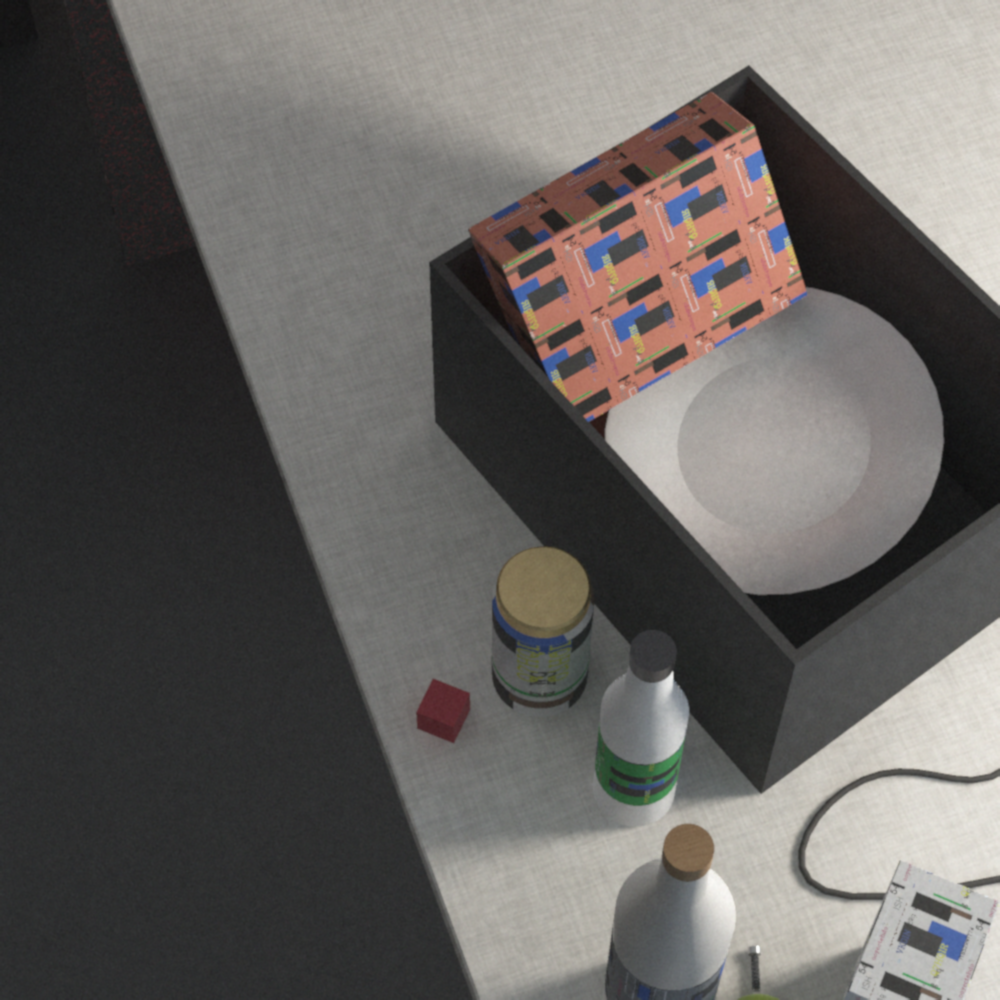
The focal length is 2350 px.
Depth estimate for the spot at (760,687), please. 1.60 meters
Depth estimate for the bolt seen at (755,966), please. 1.65 meters
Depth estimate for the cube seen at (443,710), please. 1.72 meters
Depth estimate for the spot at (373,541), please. 1.82 meters
